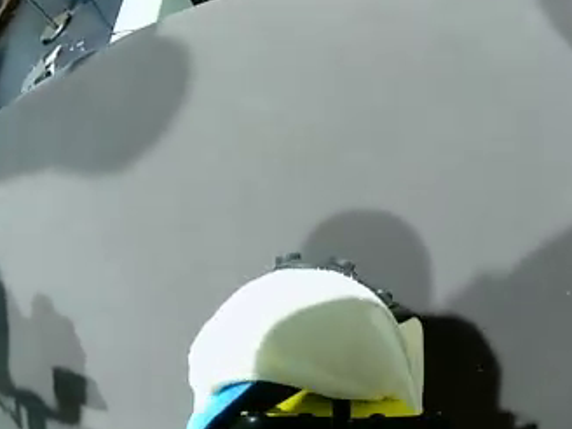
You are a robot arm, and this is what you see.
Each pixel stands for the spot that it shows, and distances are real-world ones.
Euclidean pixel (279, 185)–pixel (539, 7): 9.6 in
depth of pixel (178, 177): 9.2 in
pixel (379, 44) distance from viewpoint: 8.8 in
